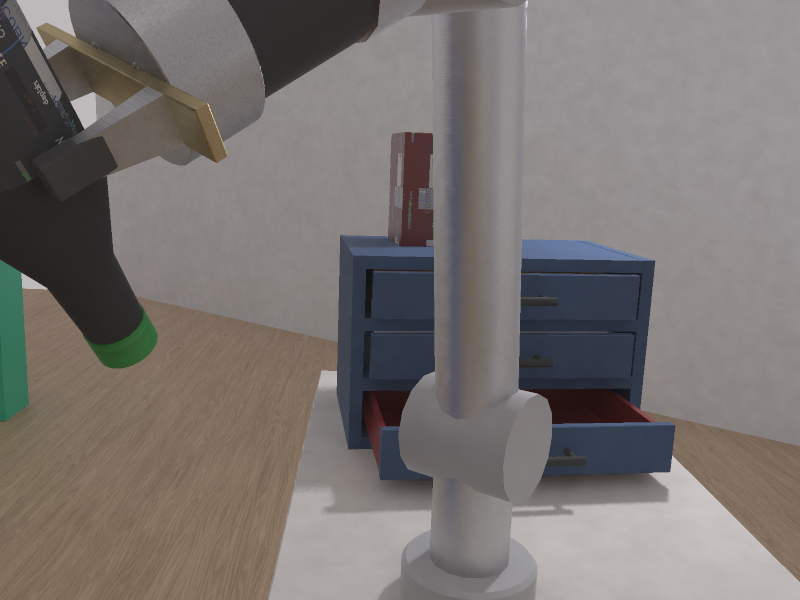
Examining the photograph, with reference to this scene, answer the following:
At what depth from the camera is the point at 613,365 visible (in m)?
1.015

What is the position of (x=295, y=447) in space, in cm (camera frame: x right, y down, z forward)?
(-38.9, 54.9, 279.6)

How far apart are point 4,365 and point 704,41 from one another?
3051mm

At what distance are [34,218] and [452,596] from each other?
46.8 centimetres

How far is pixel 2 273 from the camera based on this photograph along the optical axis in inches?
113.33

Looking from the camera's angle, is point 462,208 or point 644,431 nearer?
point 462,208

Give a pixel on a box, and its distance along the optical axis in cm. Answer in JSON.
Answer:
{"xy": [411, 190], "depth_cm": 105.0}

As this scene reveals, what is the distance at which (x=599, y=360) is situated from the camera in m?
1.011

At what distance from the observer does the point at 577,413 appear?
43.78 inches

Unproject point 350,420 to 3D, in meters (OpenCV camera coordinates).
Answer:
(-0.065, 0.158, 0.987)

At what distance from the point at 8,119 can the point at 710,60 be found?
3215mm

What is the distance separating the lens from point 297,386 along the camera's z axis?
3.528 meters

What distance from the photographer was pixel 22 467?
2.534 meters

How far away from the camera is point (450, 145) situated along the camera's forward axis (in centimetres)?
55.8

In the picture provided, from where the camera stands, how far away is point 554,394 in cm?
113.5

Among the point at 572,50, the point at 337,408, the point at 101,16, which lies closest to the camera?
the point at 101,16

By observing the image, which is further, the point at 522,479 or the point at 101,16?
the point at 522,479

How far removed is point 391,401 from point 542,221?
258.2 cm
